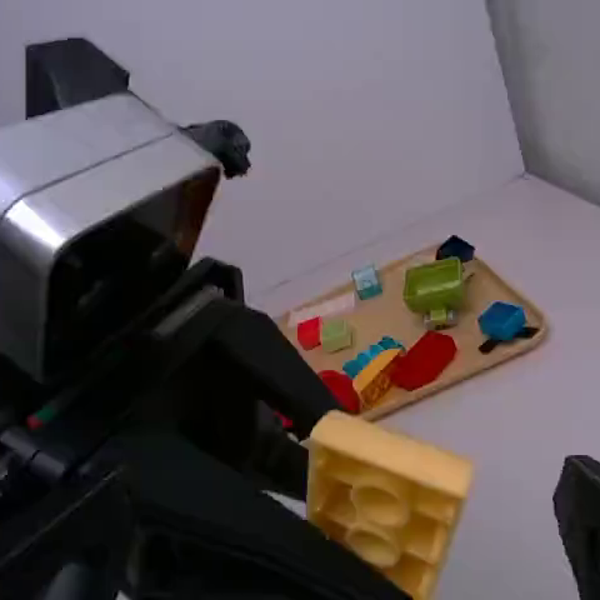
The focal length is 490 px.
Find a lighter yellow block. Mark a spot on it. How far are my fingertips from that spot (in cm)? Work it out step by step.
Where the fingertips would meet: at (347, 485), depth ~ 9.5 cm
Lighter yellow block: at (388, 493), depth ~ 10.0 cm
Forward = object depth - fingertip depth = 10.0 - 9.5 = 0.5 cm
Right of the fingertips ~ 0.8 cm
Down from the fingertips ~ 0.3 cm
Total distance = sqrt(forward**2 + right**2 + down**2) = sqrt(0.5**2 + 0.8**2 + 0.3**2) = 1.0 cm
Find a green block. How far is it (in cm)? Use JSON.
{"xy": [335, 334], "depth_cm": 57.3}
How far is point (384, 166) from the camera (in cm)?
75.5
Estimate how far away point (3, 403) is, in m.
0.127
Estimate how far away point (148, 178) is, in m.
0.084
